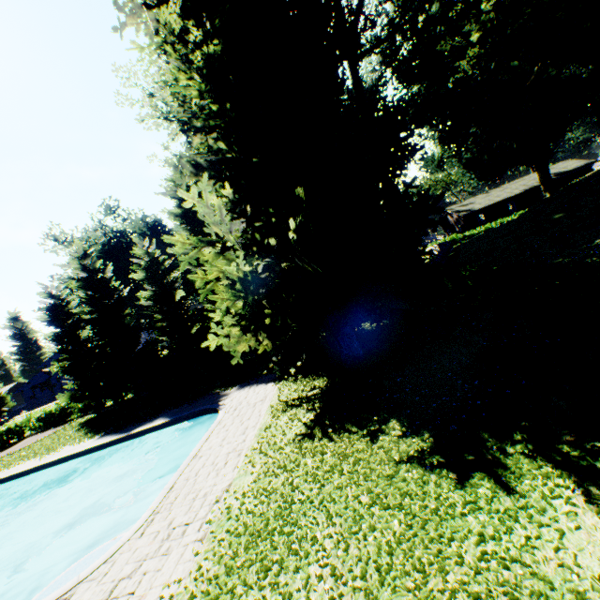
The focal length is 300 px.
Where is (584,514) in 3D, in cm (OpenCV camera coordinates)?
(396, 298, 418)

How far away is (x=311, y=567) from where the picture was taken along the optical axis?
5000mm

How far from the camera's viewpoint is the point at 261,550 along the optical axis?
5660 mm

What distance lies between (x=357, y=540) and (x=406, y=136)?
1163 cm

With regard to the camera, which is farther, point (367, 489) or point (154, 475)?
point (154, 475)

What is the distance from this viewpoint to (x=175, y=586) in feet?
18.6

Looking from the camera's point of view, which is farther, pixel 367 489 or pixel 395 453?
pixel 395 453

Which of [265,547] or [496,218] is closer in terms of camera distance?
[265,547]

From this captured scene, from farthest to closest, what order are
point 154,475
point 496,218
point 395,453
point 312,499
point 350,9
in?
point 496,218 > point 154,475 > point 350,9 > point 395,453 > point 312,499

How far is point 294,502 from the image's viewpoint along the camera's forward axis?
6578mm

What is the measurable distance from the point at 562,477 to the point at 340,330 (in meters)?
8.61

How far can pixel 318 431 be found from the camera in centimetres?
907

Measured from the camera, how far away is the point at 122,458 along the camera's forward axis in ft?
55.9

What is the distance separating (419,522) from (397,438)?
2379mm

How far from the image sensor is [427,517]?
5086 mm

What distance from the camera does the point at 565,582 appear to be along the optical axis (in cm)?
359

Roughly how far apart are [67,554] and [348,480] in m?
13.3

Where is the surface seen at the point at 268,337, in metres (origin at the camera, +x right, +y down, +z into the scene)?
(-1.34, 1.58, 12.84)

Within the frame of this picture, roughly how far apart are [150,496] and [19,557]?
6583 millimetres

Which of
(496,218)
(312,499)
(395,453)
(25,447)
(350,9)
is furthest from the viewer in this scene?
(496,218)

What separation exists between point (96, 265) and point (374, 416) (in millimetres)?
26759

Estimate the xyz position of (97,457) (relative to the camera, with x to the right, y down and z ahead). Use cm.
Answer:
(-1159, 906, 1720)

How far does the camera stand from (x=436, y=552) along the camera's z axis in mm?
4406
